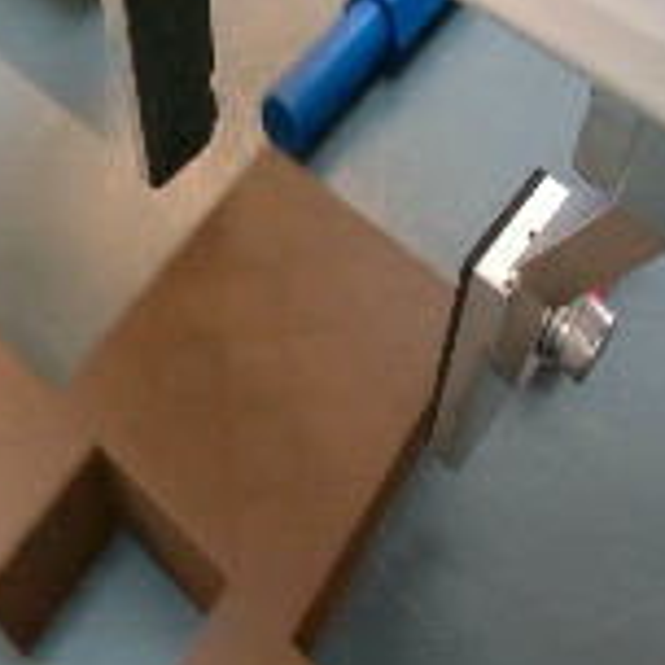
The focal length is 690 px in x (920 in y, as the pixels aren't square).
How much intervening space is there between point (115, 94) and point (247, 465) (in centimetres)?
12.5

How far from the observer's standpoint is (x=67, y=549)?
0.134 meters

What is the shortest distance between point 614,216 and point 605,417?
9.1 centimetres

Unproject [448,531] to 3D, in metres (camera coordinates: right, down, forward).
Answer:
(0.027, 0.035, 0.161)

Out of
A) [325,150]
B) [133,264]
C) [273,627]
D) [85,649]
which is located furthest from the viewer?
[325,150]

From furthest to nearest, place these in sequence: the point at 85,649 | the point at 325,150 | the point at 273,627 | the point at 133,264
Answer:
the point at 325,150, the point at 133,264, the point at 85,649, the point at 273,627

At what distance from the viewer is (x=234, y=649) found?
0.114 meters

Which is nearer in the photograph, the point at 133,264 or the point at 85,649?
the point at 85,649

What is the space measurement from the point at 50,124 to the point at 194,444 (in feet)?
0.381

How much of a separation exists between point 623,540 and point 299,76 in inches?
4.94

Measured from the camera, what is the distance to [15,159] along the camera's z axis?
198 mm

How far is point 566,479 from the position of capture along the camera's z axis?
6.70 inches

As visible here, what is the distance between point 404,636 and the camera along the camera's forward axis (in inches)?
5.85

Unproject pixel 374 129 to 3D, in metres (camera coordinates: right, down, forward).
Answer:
(0.012, -0.047, 0.217)

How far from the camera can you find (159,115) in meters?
0.162

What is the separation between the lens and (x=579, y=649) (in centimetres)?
15.2

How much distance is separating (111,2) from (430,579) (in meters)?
0.118

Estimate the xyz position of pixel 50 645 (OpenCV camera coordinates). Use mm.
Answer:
(-61, 51, 139)

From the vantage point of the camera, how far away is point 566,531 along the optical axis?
16.4cm

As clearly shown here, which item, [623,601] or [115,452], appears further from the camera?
[623,601]

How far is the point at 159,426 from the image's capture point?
0.430 feet
